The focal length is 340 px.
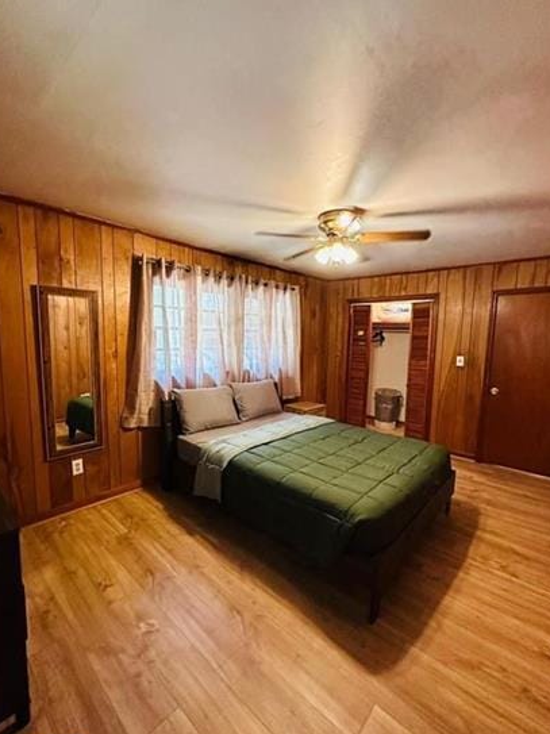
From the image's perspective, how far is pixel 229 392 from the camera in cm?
344

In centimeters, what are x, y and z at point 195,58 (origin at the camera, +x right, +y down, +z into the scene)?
(-26, -100, 111)

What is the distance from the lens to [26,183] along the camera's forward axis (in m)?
2.03

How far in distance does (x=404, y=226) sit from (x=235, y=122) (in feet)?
5.55

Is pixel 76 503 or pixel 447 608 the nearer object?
pixel 447 608

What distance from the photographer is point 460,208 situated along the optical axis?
2.32m

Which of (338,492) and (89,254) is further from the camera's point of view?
(89,254)

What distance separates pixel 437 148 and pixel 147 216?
6.51 feet

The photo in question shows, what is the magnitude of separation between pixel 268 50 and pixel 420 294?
148 inches

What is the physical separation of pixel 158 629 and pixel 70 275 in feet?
7.95

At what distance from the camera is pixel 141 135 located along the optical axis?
1526 millimetres

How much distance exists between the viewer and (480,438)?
13.1ft

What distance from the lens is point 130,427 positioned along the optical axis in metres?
2.97

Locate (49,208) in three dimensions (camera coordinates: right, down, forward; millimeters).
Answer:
(-1641, -1143, 2408)

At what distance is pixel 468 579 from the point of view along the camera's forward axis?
209cm

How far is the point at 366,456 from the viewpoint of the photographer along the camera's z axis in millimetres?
2533

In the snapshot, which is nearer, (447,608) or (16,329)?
(447,608)

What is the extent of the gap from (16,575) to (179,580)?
1029mm

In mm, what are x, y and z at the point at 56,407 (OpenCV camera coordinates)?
(-1684, 314, 2521)

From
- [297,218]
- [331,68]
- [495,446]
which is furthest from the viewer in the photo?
[495,446]

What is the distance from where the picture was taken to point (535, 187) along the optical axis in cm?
200

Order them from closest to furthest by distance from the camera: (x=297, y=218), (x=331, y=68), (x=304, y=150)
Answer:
(x=331, y=68) → (x=304, y=150) → (x=297, y=218)

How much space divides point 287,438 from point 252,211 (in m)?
1.81
